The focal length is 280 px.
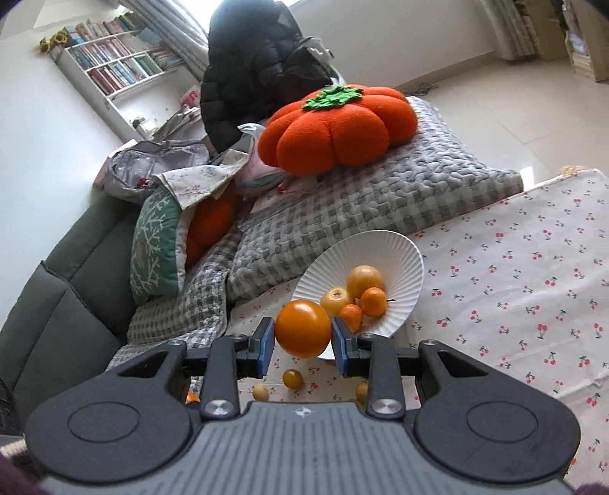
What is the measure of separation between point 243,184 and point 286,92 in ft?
1.663

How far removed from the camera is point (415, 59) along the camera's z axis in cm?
168.0

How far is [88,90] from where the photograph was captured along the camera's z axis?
3.577ft

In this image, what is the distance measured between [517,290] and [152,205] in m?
0.833

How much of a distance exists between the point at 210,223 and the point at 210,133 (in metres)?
0.633

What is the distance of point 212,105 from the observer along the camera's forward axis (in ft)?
3.634

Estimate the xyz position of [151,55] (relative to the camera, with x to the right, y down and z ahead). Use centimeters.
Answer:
(-115.6, -156.2, 151.5)

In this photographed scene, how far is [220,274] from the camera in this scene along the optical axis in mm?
617

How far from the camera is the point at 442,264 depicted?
364 mm

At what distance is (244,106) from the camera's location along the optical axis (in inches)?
43.47

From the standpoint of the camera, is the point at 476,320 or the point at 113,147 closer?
the point at 476,320

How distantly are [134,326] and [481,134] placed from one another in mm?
1659

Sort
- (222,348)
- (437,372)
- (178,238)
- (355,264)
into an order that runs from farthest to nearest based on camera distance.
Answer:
(178,238), (355,264), (222,348), (437,372)

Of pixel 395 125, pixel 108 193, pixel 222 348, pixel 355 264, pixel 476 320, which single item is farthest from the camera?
pixel 108 193

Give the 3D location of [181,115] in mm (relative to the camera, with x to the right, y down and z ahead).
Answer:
(-649, -772, 1283)

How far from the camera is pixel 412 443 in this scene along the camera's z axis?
44 mm

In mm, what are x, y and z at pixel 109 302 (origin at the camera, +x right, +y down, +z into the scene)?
(-669, 153, 811)

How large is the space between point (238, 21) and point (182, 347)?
4.870ft

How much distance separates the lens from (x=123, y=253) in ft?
2.968

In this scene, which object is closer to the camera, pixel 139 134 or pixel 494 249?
pixel 494 249

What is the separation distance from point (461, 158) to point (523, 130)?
96.7 cm

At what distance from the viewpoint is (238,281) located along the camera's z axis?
0.579m

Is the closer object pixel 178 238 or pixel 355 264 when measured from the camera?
pixel 355 264
